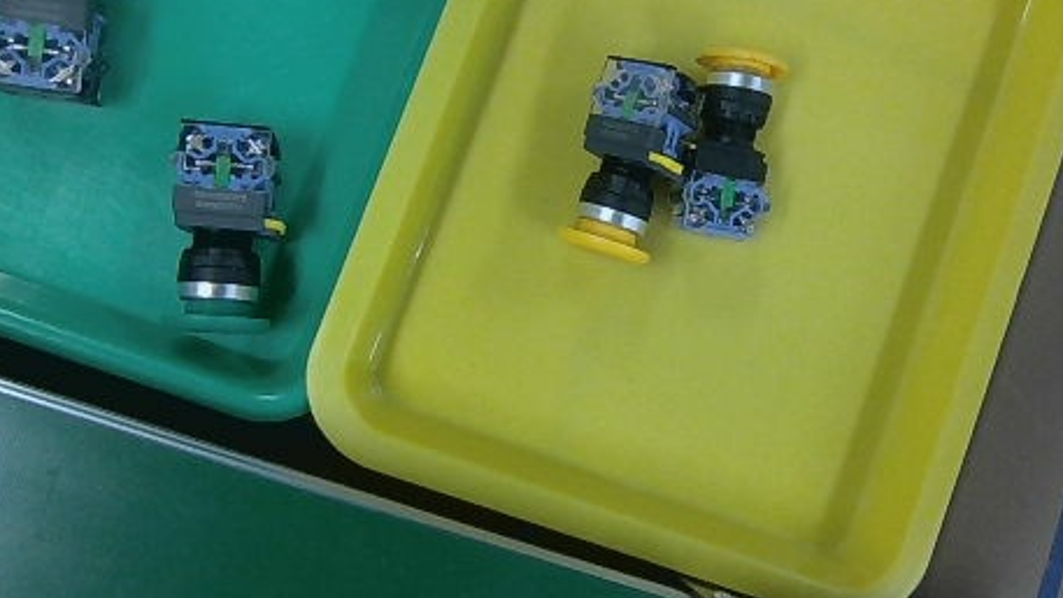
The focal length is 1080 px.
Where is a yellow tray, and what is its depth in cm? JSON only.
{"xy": [745, 415], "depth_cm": 46.0}
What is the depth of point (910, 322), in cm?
47.4
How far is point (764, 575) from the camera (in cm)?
42.8
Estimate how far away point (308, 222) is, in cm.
43.0
